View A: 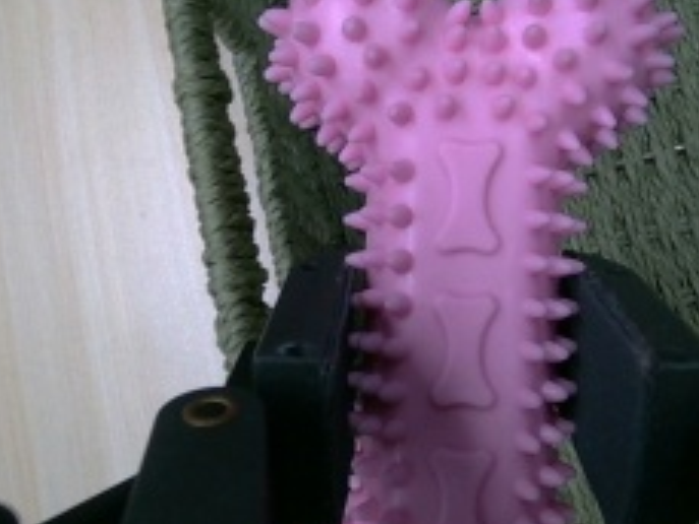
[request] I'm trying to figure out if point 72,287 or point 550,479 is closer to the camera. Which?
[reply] point 550,479
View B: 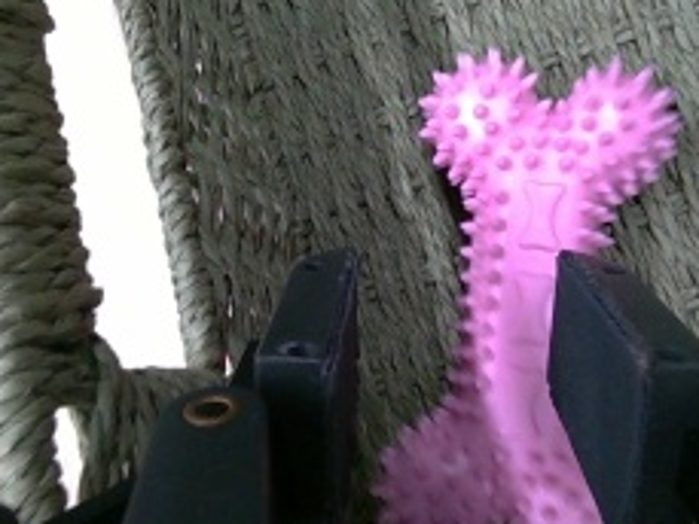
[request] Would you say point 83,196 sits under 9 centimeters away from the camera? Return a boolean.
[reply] false
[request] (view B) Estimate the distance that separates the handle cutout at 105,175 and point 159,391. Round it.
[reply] approximately 16 centimeters
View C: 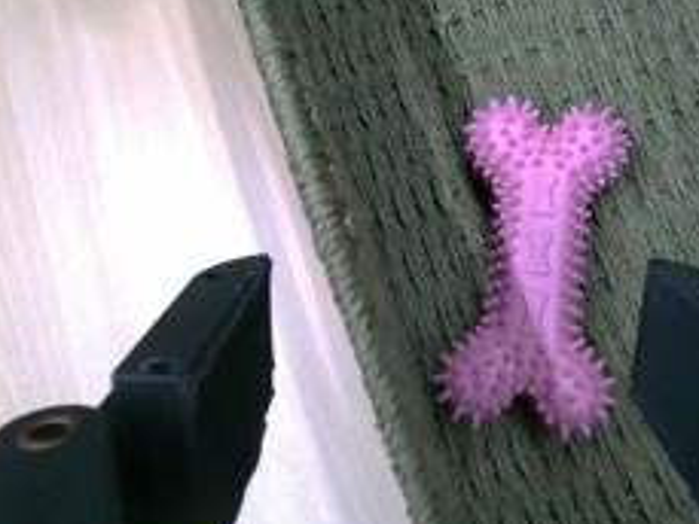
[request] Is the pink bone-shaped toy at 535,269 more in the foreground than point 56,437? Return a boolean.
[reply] false
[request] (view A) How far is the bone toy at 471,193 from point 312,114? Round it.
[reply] approximately 2 centimeters
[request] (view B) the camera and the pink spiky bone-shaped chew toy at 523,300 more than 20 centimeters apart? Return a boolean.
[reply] false
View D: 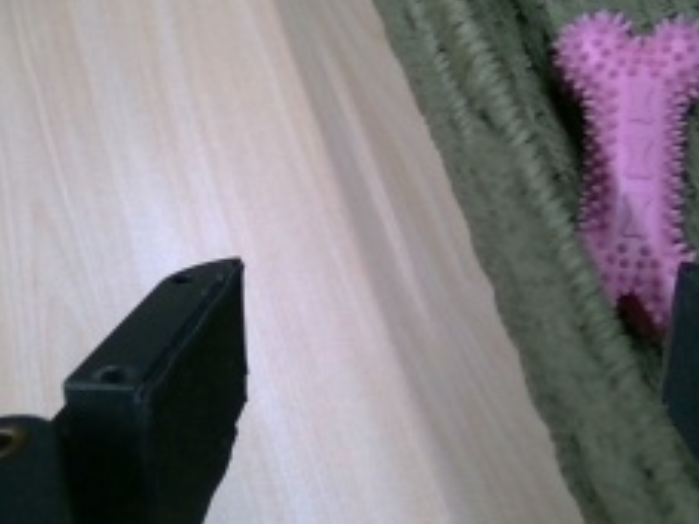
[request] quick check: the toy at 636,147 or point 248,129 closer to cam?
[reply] the toy at 636,147
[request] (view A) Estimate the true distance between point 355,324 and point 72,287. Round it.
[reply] approximately 22 centimeters
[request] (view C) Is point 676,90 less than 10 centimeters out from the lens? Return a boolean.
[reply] false
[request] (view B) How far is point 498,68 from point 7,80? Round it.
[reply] approximately 11 centimeters
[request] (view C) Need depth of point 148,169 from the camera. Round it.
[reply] approximately 30 centimeters
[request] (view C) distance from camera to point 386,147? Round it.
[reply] approximately 27 centimeters
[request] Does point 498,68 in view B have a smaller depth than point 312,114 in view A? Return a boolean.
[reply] false
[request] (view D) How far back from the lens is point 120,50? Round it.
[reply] approximately 31 centimeters
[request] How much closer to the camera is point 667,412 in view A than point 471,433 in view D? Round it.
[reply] 17 centimeters
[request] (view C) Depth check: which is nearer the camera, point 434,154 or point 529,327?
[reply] point 529,327
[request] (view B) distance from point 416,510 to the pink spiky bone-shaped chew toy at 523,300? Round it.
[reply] approximately 5 centimeters
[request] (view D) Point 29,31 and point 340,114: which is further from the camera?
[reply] point 29,31
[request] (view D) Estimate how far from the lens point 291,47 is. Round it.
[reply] approximately 29 centimeters
